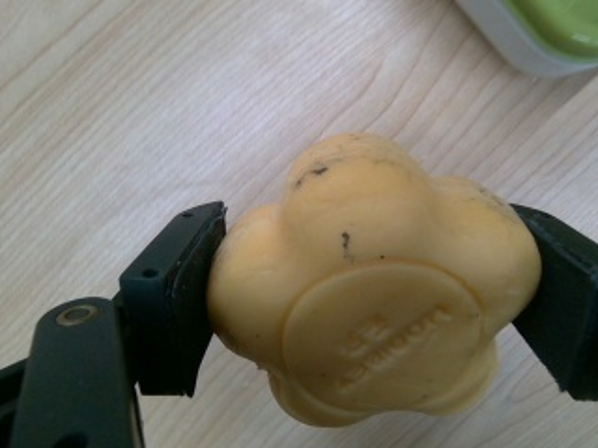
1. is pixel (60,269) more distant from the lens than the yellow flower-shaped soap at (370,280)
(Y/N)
Y.
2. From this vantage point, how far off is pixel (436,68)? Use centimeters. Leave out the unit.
14.1
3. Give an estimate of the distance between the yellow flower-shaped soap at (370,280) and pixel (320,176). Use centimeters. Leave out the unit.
1.8
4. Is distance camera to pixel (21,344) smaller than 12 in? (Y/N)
Y.
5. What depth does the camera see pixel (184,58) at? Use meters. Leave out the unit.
0.146
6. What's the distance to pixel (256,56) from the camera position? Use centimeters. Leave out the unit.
14.4
